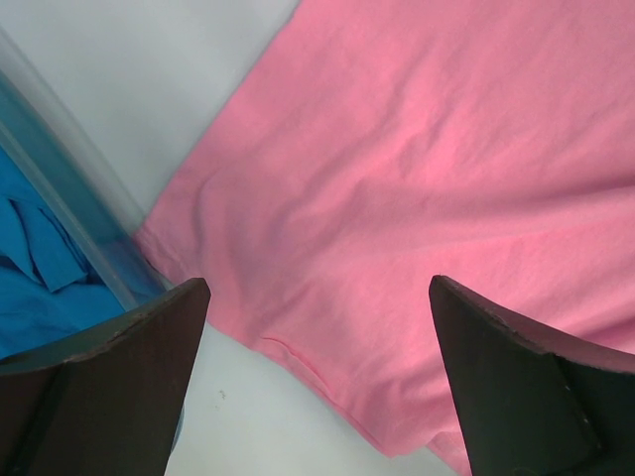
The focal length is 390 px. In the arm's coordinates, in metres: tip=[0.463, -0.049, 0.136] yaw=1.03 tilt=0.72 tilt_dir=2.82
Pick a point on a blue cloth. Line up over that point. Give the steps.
Blue cloth: at (40, 267)
Where the gripper would land: (350, 235)
Error right in the picture ≈ -0.210 m
Error up in the picture ≈ -0.021 m
Picture right, in the arm's axes = (cos(yaw), sin(yaw)) = (cos(1.03), sin(1.03)) = (0.515, 0.857)
Picture up, in the arm's axes = (-sin(yaw), cos(yaw)) = (-0.857, 0.515)
Move = error right × picture right + error up × picture up = -0.210 × (0.515, 0.857) + (-0.021) × (-0.857, 0.515) = (-0.090, -0.191) m
Goal = tip + move = (0.463, -0.049) + (-0.090, -0.191) = (0.373, -0.240) m
Length of the move = √((-0.090)² + (-0.191)²) = 0.211 m
Lined up before the move (within 0.02 m)? 0.211 ≥ 0.02, so no
